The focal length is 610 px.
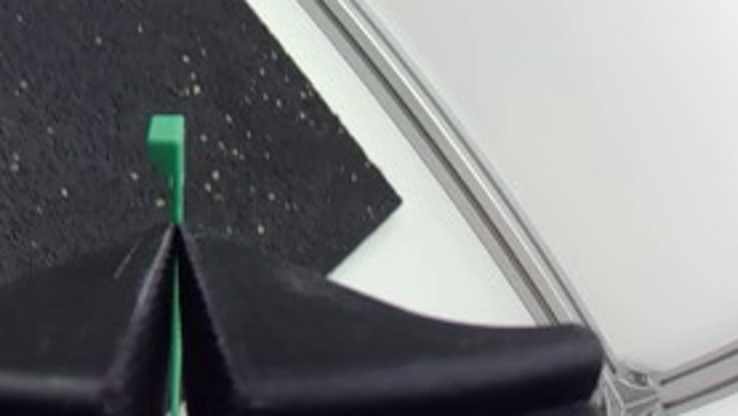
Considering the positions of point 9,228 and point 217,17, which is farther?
point 217,17

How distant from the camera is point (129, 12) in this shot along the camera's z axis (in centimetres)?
42.2

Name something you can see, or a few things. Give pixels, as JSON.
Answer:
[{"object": "single green cable tie", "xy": [163, 148]}]

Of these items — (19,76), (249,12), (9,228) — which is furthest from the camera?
(249,12)

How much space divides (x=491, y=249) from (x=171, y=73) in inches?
14.39

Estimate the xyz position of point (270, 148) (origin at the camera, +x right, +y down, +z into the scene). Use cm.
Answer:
(-7.6, -4.6, 46.3)

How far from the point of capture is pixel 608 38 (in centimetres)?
50.8

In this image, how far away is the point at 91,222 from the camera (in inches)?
13.37

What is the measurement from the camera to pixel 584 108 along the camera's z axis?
0.55 meters

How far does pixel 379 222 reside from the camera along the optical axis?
0.51 metres

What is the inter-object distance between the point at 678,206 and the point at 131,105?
503 millimetres

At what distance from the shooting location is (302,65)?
0.55 metres

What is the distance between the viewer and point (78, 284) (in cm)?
6.6

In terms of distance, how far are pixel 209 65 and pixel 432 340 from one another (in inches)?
17.32

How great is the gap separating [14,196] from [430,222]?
373 millimetres

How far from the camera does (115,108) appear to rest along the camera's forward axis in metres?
0.38

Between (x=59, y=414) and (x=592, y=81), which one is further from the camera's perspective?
(x=592, y=81)

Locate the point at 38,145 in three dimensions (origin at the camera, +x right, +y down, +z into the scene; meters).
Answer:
(-0.202, -0.034, 0.332)
